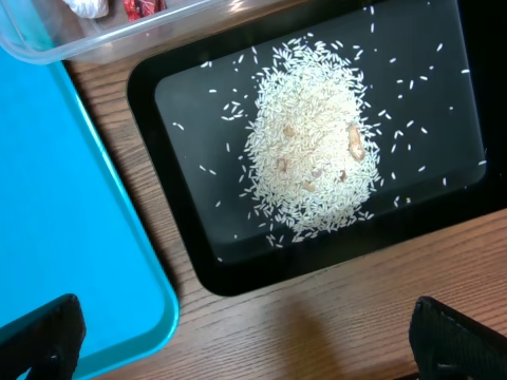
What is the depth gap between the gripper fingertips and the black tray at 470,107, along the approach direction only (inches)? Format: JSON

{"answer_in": 8.4}

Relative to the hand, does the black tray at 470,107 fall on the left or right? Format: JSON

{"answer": "right"}

